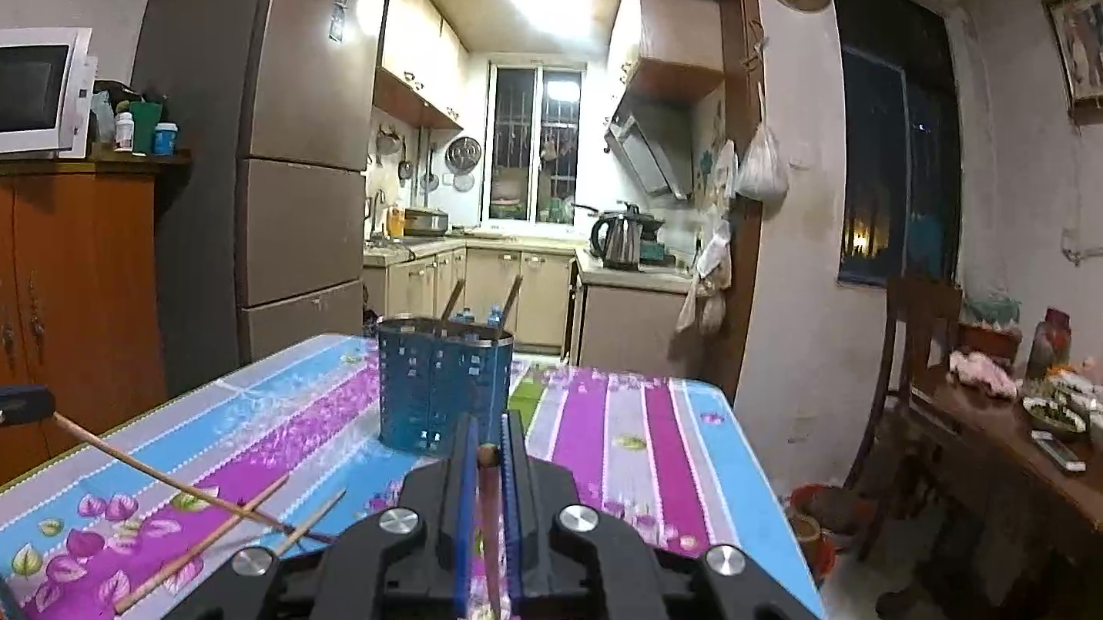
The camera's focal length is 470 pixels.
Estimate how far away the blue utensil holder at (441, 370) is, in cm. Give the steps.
Actual size: about 13.9 cm
Edges: (381, 381), (507, 395)
Size in the image = sqrt((507 - 381)^2 + (395 - 381)^2) = 127 px
Distance from the camera = focal length * actual size / size in the image = 470 * 13.9 / 127 = 51.4 cm
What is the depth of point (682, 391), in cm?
74.1
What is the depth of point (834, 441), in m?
1.470
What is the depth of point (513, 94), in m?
3.581
